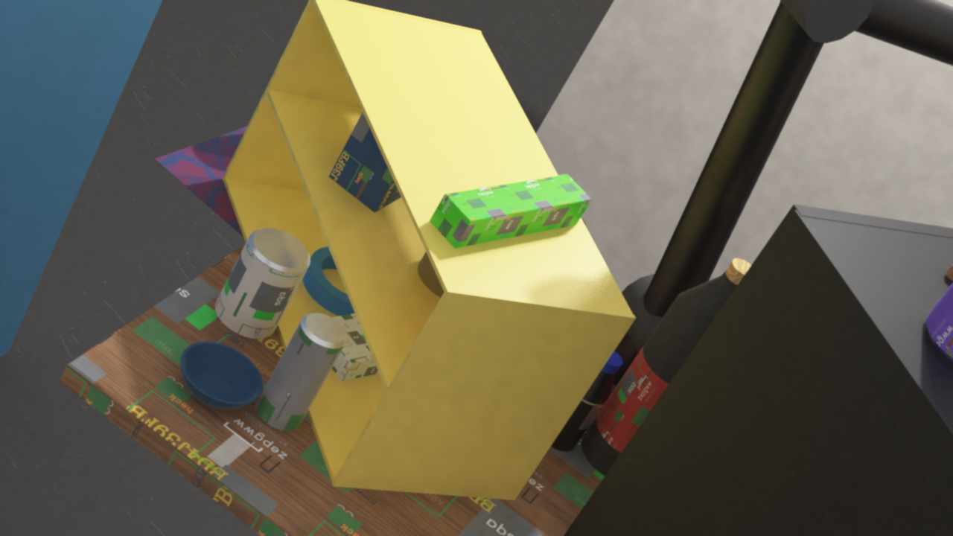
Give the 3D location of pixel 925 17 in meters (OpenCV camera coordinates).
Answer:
(0.493, -0.275, 2.167)

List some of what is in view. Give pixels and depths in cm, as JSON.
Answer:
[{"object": "box", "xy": [509, 210], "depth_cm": 204.5}, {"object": "can", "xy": [262, 283], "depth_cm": 217.5}]

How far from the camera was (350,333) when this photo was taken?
226.1cm

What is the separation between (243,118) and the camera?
378.7 cm

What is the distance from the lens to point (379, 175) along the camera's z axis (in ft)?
7.360

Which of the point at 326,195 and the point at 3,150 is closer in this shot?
the point at 326,195

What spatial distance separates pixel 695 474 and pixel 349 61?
23.93 inches

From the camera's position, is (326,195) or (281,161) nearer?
(326,195)

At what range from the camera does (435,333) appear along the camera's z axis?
6.512ft

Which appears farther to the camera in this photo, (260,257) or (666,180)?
(666,180)

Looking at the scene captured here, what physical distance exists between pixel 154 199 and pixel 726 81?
102.3cm

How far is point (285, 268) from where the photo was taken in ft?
7.112

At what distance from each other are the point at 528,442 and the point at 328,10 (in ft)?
1.818

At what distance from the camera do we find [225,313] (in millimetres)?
2212

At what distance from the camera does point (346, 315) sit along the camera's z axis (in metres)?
2.285

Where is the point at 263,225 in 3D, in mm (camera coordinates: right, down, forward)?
(-259, -52, 2398)

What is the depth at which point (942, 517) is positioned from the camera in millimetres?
1732

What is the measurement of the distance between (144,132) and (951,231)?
75.37 inches
